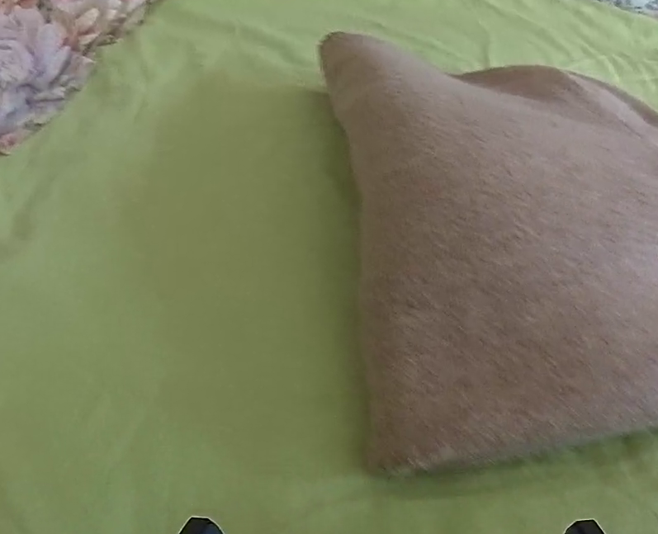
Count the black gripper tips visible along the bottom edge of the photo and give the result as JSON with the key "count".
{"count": 2}
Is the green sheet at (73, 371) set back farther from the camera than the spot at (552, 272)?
Yep
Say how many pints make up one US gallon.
8 pints
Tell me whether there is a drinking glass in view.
No, there isn't one.
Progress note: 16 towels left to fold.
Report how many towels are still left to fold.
There are 16 towels left to fold.
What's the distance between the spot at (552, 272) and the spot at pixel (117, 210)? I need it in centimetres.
Approx. 26.4 cm
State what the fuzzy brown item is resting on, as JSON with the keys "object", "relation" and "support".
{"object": "fuzzy brown item", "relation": "on", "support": "green cloth"}
